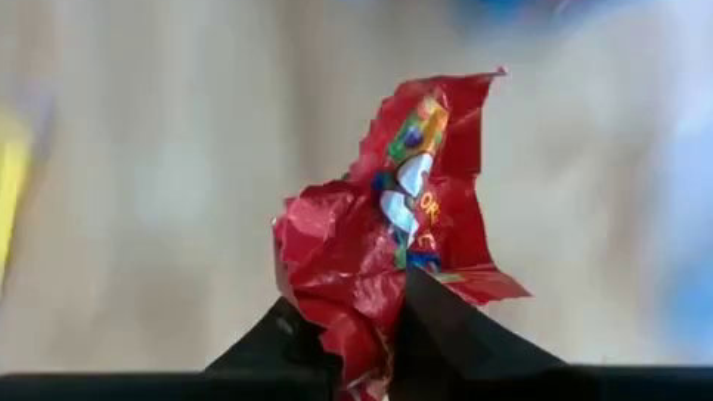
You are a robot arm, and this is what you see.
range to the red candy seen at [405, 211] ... 8.4 cm
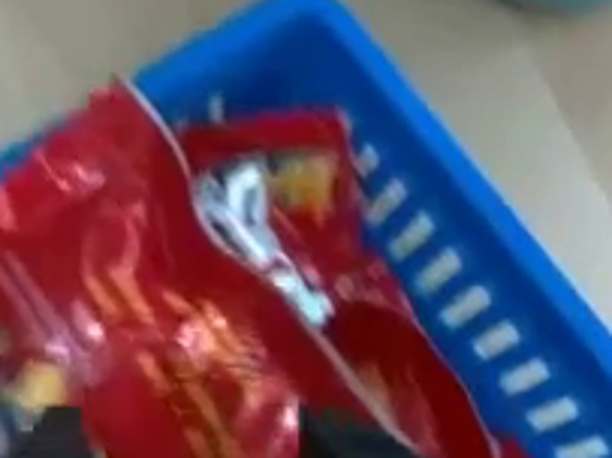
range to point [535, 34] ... 23.3 cm
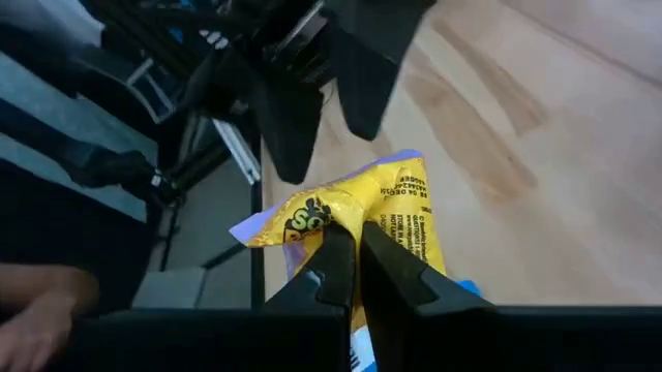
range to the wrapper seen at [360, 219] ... 10.1 cm
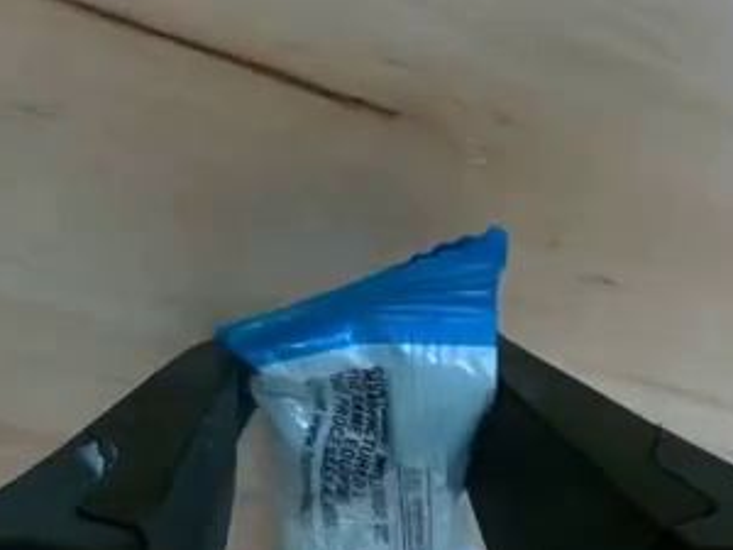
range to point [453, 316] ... 8.8 cm
